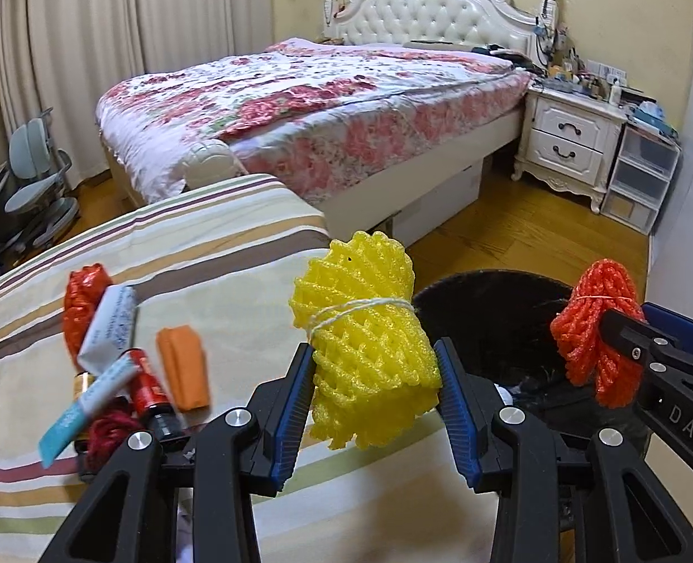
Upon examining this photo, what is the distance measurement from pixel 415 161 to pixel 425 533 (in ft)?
3.26

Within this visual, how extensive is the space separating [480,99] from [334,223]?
781mm

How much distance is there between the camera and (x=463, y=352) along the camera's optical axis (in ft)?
1.23

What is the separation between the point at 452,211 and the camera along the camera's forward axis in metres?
1.39

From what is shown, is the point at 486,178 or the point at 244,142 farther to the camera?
the point at 486,178

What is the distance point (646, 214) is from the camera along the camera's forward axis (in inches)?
47.85

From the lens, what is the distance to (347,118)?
0.71 m

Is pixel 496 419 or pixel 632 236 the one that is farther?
pixel 632 236

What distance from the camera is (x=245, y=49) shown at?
8.063ft

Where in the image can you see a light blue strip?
(62, 428)

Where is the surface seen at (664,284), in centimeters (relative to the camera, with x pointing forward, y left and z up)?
(78.4, -107.0, -2.4)

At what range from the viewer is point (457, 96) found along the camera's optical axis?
0.97 meters

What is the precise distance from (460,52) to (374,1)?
3.693 ft

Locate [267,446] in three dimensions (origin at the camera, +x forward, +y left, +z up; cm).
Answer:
(7.4, 1.9, -3.9)

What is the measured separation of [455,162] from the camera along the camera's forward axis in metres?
1.18

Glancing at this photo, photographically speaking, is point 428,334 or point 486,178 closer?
point 428,334

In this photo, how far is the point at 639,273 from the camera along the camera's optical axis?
3.503ft

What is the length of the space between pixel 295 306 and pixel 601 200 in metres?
1.84

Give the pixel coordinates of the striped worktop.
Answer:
(6,395)
